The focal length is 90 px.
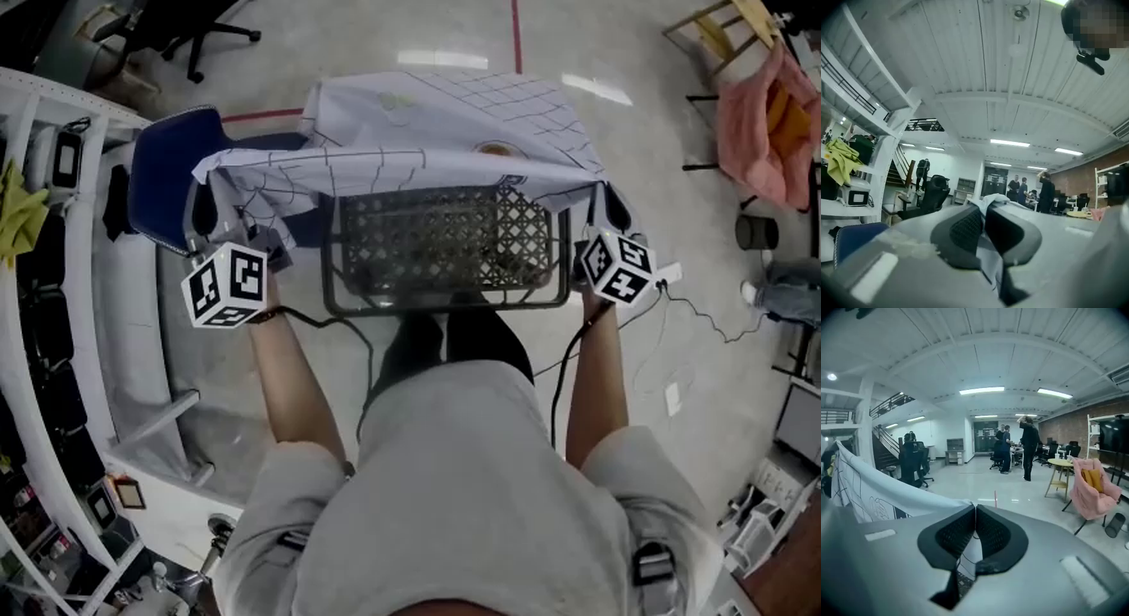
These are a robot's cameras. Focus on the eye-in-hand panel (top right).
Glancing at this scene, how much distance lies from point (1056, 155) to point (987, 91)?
3.886 metres

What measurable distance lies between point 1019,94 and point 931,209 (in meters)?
2.393

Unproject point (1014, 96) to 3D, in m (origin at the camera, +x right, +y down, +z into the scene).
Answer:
(0.725, -1.073, 1.418)

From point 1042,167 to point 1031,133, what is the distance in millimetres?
2992

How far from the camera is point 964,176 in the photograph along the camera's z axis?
13.426 feet

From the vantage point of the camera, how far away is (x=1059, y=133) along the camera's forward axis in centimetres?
195.4

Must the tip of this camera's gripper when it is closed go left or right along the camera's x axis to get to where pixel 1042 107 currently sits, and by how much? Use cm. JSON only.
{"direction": "right", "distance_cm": 123.4}

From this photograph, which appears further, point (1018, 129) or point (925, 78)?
point (1018, 129)

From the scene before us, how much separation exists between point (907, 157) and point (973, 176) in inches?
159.39

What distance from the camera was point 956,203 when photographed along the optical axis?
12.276 feet

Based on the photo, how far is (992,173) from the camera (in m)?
5.078

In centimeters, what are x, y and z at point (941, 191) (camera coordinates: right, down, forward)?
(-44.5, 48.7, 111.5)

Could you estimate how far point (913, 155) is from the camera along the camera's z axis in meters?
4.710

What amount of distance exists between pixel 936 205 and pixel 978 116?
2.175m

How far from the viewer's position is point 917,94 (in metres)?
1.366

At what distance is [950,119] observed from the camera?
2641 millimetres

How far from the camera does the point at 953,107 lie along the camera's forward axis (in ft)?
7.054

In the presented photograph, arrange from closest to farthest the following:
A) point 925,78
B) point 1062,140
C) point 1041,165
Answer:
point 925,78 → point 1062,140 → point 1041,165

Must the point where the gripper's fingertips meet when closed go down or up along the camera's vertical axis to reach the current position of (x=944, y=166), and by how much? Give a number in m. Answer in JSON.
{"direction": "down", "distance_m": 0.554}

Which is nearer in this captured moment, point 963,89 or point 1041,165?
point 963,89

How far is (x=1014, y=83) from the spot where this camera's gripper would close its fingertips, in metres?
1.862

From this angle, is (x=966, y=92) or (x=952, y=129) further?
(x=952, y=129)

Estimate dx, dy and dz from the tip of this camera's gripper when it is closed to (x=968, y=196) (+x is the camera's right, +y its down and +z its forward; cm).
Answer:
(-28.9, 168.9, 339.9)

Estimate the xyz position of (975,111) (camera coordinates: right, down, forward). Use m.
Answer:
(-0.001, -1.068, 2.152)

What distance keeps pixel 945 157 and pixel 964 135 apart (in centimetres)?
180.2

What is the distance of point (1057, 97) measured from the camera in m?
1.158

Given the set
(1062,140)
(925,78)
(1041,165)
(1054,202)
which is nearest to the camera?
(925,78)
